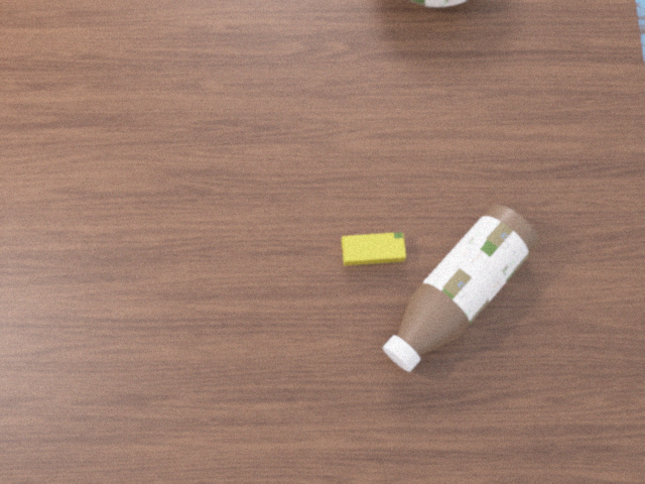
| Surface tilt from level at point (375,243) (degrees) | 0 |
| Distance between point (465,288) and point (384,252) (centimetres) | 8 |
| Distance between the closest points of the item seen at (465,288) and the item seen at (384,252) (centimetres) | 3 |
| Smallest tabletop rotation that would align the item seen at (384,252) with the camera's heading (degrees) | 84 |
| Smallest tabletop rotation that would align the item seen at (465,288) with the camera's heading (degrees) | 41 |
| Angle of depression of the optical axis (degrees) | 74 |
